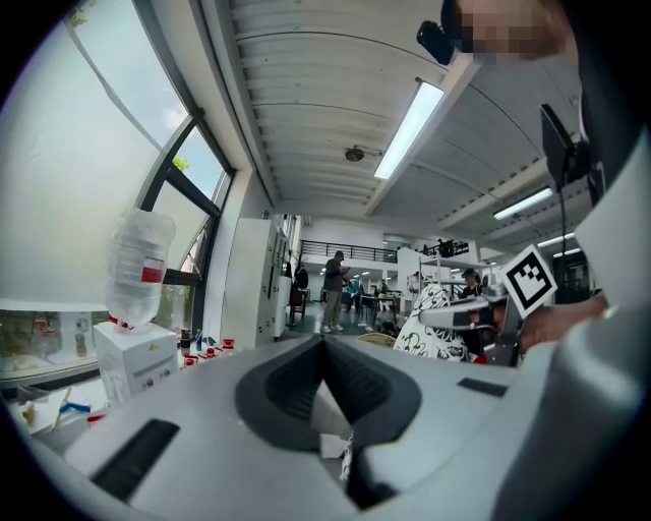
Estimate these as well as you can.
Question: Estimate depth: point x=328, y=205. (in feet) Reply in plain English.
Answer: About 9.4 feet from the camera.

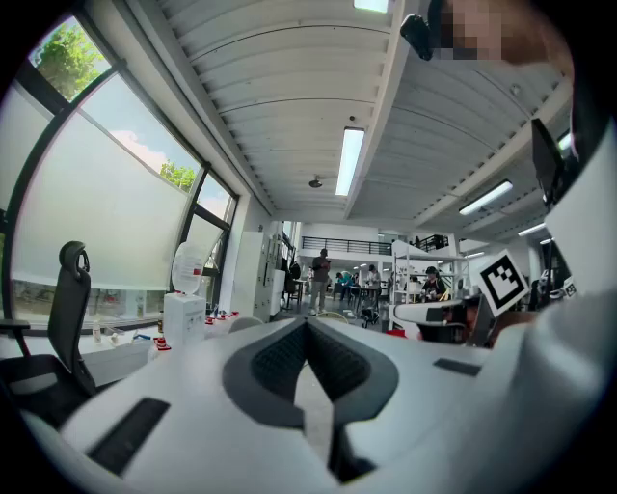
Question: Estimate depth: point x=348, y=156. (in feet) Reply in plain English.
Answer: About 4.6 feet from the camera.

